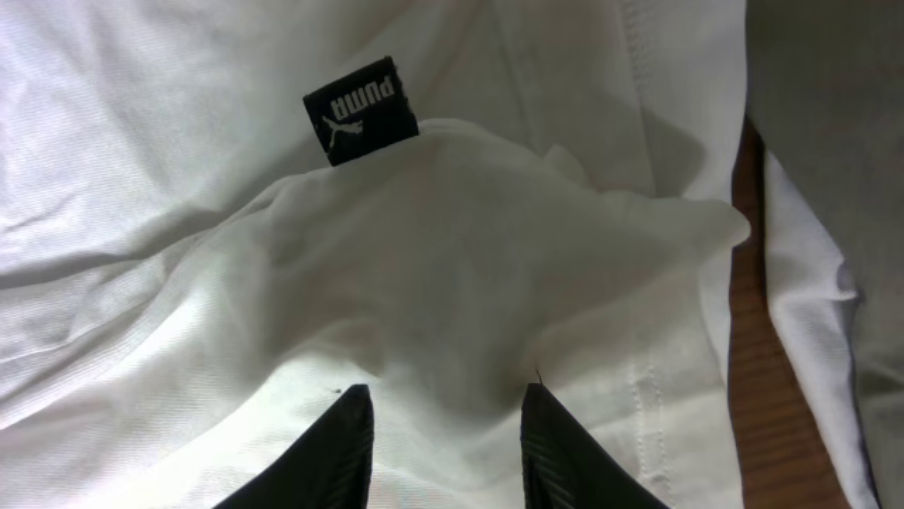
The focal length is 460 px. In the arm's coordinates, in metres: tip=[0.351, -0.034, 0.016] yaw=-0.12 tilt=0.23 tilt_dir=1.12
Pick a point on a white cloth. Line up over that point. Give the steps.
White cloth: at (811, 289)
Going straight down, the gripper lands at: (441, 373)
Gap right in the picture ≈ 0.091 m
Gap up in the picture ≈ 0.022 m
Picture right, in the arm's axes = (cos(yaw), sin(yaw)) = (cos(-0.12), sin(-0.12)) = (0.993, -0.120)
Picture up, in the arm's axes = (-sin(yaw), cos(yaw)) = (0.120, 0.993)
Move = gap right * picture right + gap up * picture up = 0.091 * (0.993, -0.120) + 0.022 * (0.120, 0.993) = (0.093, 0.011) m
New position = tip + move = (0.351, -0.034) + (0.093, 0.011) = (0.444, -0.023) m
Distance to move = sqrt(0.093^2 + 0.011^2) = 0.094 m
Lined up before the move (within 0.02 m)? 0.094 >= 0.02, so no
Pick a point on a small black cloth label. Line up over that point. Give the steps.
Small black cloth label: at (359, 110)
Going straight down, the gripper lands at: (441, 373)
Gap right in the picture ≈ -0.017 m
Gap up in the picture ≈ 0.062 m
Picture right, in the arm's axes = (cos(yaw), sin(yaw)) = (cos(-0.12), sin(-0.12)) = (0.993, -0.120)
Picture up, in the arm's axes = (-sin(yaw), cos(yaw)) = (0.120, 0.993)
Move = gap right * picture right + gap up * picture up = -0.017 * (0.993, -0.120) + 0.062 * (0.120, 0.993) = (-0.009, 0.064) m
New position = tip + move = (0.351, -0.034) + (-0.009, 0.064) = (0.342, 0.030) m
Distance to move = sqrt((-0.009)^2 + 0.064^2) = 0.065 m
Lined up before the move (within 0.02 m)? 0.065 >= 0.02, so no
